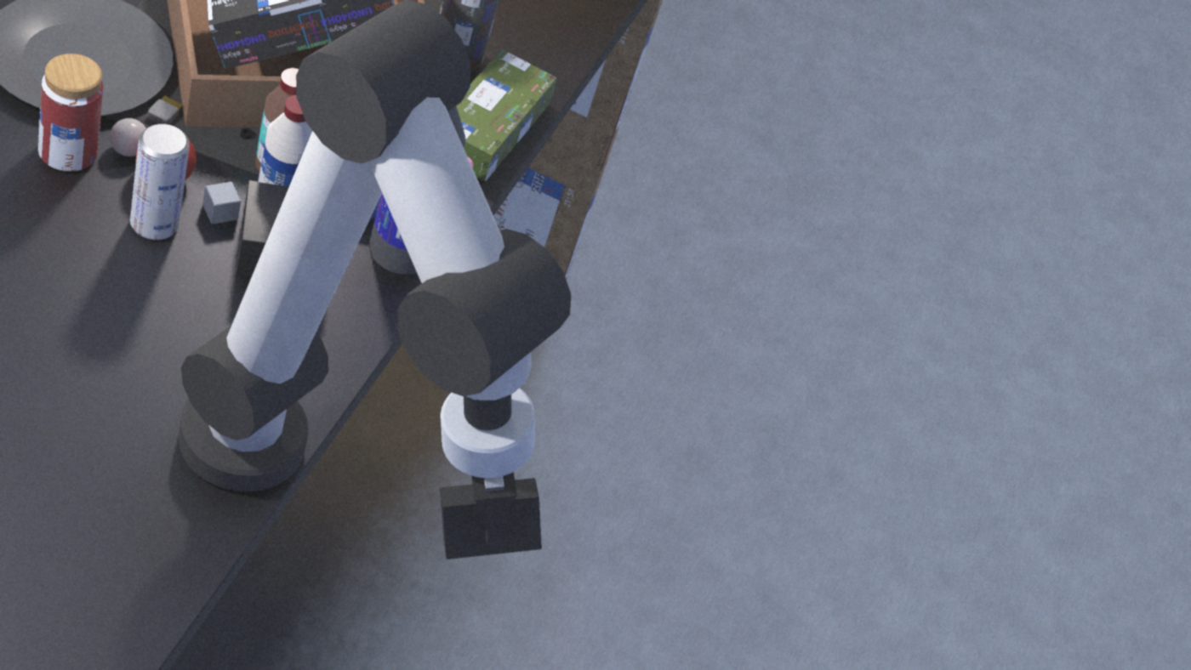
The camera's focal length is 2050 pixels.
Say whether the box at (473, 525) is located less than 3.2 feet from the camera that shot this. Nope
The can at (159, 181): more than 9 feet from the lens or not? Nope
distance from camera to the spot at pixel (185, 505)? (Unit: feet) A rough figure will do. Somewhere near 7 feet.
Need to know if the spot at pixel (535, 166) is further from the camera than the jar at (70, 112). Yep
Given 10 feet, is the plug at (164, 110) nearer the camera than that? Yep
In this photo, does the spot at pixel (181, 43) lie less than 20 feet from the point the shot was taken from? Yep
